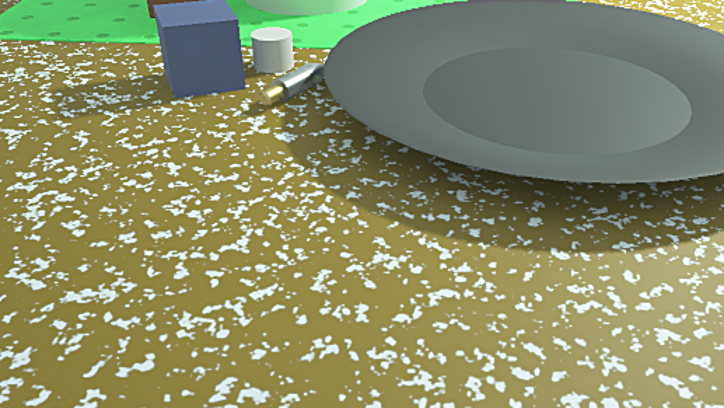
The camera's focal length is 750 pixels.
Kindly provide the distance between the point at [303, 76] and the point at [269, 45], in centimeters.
3.9

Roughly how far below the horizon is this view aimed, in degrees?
31

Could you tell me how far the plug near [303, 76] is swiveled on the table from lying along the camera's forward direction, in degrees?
35

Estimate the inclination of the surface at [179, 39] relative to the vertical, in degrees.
0

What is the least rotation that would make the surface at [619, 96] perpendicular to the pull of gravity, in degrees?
0

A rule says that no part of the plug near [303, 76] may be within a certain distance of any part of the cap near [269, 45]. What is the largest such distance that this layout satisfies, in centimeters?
2.0

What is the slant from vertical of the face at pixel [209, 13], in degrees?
90

